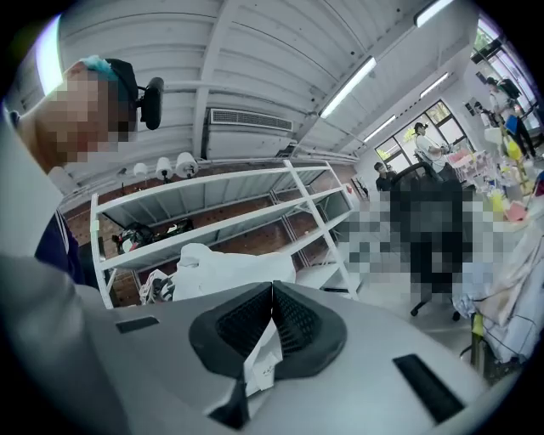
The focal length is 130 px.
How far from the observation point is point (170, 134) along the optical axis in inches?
46.38

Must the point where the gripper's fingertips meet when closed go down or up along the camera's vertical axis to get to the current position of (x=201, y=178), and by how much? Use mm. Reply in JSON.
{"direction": "up", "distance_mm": 366}

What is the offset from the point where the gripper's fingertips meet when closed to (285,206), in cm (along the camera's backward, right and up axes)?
(-110.1, 12.8, 15.9)

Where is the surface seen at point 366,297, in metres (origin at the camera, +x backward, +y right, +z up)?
(-1.163, 1.105, -0.935)

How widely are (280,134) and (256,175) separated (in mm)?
1079

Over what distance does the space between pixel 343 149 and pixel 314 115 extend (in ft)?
9.589

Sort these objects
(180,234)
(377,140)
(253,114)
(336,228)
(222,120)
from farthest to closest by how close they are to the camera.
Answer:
(377,140) > (336,228) > (253,114) > (222,120) > (180,234)

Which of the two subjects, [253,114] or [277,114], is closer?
[253,114]

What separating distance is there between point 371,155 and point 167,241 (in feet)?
19.916

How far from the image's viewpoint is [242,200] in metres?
1.672

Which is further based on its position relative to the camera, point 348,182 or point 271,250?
point 348,182

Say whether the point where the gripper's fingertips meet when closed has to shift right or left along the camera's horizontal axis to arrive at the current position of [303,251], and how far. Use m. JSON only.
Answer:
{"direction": "right", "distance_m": 0.465}

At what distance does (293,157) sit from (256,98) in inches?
49.97

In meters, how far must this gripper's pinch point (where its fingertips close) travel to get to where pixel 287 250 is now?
0.984

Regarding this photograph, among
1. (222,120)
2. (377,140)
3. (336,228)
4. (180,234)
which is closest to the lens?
(180,234)

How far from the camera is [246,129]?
4.839ft

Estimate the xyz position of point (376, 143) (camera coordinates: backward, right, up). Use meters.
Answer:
(-3.675, 3.972, 2.853)

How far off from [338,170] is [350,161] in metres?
0.945

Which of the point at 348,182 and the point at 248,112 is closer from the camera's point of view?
the point at 248,112

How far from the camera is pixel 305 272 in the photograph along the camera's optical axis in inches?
60.24

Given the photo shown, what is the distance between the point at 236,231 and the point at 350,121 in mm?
3525

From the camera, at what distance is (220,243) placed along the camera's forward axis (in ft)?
4.621

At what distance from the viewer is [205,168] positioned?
1664 millimetres

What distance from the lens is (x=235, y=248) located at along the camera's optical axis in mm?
1465

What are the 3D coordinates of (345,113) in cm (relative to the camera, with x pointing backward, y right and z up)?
(-209.3, 157.4, 225.9)

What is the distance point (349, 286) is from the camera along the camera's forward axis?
1.225 metres

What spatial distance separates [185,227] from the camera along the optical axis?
2.566 feet
